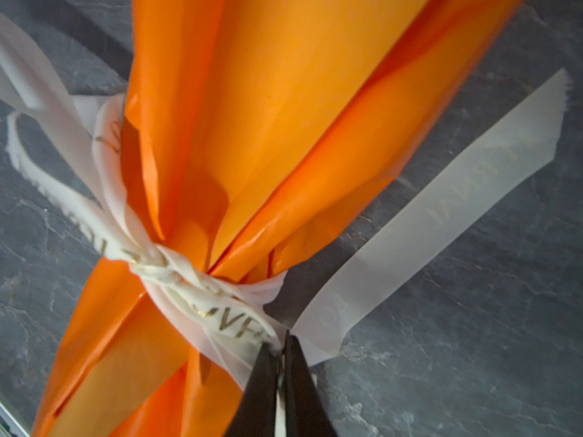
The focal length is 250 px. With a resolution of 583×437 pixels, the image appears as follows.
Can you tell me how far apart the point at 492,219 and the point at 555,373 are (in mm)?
71

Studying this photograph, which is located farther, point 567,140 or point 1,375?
point 1,375

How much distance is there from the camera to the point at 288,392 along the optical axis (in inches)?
2.75

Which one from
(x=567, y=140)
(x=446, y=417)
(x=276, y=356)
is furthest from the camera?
(x=446, y=417)

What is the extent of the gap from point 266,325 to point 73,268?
159 mm

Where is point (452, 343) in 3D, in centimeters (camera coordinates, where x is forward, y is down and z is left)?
(12.5, 5.7, -7.7)

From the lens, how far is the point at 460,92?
112 millimetres

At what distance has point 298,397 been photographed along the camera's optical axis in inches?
2.60

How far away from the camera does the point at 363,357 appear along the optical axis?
0.133 meters

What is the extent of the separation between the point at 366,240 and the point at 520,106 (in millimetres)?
84

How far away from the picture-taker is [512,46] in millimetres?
107

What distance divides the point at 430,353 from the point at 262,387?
0.098 meters

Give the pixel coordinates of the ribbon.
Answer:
(220, 314)

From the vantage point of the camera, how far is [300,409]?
0.062 m

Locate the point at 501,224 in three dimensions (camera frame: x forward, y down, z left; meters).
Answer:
(0.116, 0.002, -0.094)

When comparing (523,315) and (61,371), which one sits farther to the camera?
(523,315)

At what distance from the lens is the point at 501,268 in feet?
0.387

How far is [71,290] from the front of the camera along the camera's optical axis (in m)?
0.163
